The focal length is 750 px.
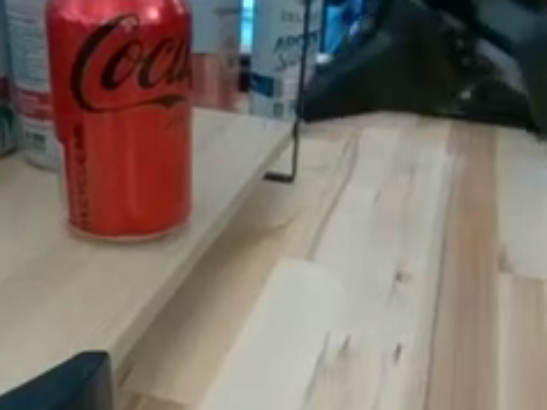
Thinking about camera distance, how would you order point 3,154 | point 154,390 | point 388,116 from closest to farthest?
point 154,390, point 3,154, point 388,116

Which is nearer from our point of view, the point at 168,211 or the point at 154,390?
the point at 154,390

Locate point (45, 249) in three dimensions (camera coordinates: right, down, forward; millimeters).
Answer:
(-109, 21, 357)

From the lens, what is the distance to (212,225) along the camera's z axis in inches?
15.54

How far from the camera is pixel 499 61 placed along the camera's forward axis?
0.29 meters

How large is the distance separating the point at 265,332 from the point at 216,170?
0.384ft

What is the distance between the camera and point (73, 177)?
35.9 cm

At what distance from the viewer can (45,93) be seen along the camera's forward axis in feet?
1.38

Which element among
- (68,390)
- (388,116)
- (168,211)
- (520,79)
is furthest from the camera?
(388,116)

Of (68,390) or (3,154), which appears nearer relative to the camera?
(68,390)

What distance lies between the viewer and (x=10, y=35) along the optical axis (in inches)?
16.51

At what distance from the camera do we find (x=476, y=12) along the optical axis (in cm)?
30.3

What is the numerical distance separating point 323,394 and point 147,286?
0.10 m

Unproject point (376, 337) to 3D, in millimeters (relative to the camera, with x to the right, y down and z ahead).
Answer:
(54, 69, 388)

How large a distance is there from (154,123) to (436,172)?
0.31 meters

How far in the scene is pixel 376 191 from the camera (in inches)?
22.03

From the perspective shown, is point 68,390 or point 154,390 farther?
point 154,390

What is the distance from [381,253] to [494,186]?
6.25 inches

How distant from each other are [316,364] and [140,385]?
85 mm

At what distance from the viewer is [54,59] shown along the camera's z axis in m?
0.34

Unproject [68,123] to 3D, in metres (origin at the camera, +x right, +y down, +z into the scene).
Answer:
(-0.093, -0.036, 0.345)

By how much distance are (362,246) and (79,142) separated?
20.3cm

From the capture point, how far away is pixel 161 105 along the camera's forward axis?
348 mm
